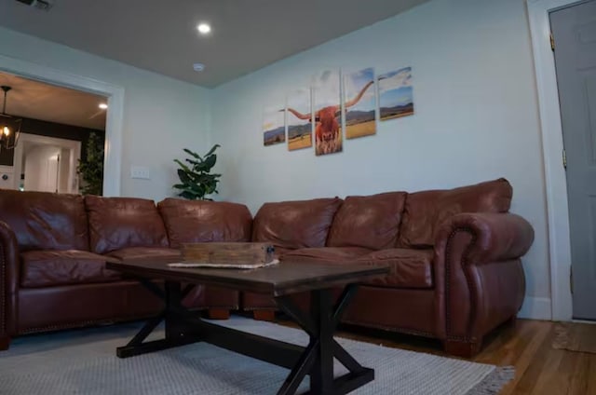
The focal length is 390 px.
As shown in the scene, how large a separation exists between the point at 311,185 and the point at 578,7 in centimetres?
233

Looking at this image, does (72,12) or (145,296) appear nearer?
(145,296)

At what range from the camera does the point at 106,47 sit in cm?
371

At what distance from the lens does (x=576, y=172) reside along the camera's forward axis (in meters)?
2.36

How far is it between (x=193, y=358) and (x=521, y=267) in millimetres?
1940

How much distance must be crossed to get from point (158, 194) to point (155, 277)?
2.91 m

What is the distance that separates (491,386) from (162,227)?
8.40 ft

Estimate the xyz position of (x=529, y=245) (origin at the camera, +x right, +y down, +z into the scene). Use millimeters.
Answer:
(1372, 284, 2283)

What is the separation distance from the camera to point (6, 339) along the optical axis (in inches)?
77.2

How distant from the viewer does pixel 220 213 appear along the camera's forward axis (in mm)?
3359

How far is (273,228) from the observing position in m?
3.22

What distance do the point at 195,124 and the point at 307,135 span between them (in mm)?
1673

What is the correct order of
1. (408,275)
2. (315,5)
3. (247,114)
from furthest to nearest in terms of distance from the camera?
(247,114) > (315,5) > (408,275)

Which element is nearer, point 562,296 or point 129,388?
point 129,388

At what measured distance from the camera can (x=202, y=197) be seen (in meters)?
4.25

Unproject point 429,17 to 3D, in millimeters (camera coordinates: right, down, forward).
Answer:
(1031, -1411, 3014)

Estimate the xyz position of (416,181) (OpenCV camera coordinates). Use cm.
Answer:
(92, -13, 299)

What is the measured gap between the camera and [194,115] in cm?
466

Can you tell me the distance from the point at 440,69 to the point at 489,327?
194 centimetres

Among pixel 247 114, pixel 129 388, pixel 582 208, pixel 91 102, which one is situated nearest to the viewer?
pixel 129 388

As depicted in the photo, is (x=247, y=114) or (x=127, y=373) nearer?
(x=127, y=373)

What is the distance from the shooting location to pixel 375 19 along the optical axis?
3246 mm

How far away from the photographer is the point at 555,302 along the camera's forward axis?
7.73 feet
